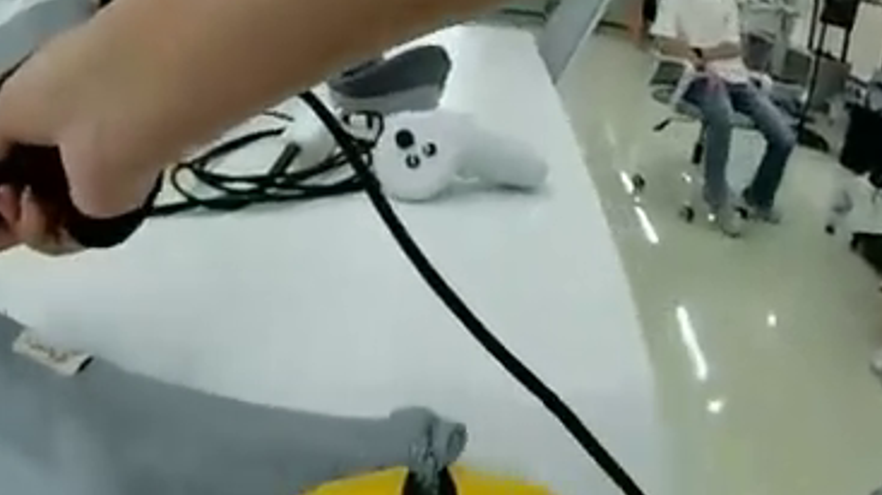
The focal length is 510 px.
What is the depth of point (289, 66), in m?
0.113
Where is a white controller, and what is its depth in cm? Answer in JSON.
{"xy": [431, 152], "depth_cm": 38.0}
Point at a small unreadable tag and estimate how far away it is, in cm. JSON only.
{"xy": [51, 356], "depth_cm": 20.2}
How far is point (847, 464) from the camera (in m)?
1.074
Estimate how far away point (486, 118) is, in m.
0.585
